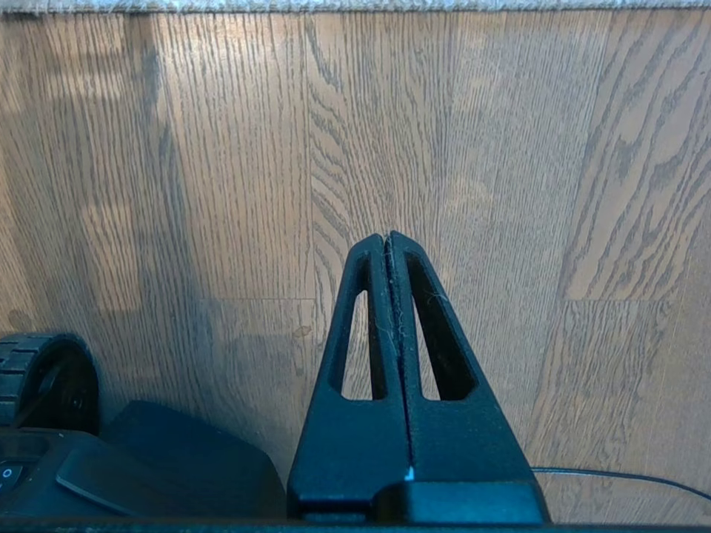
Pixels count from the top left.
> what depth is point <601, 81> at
around 40.8 centimetres
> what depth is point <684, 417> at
around 55.0 centimetres
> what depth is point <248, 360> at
around 52.9 centimetres
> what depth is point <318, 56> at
around 40.3 centimetres
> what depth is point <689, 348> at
around 51.4 centimetres
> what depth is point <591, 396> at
around 53.6 centimetres
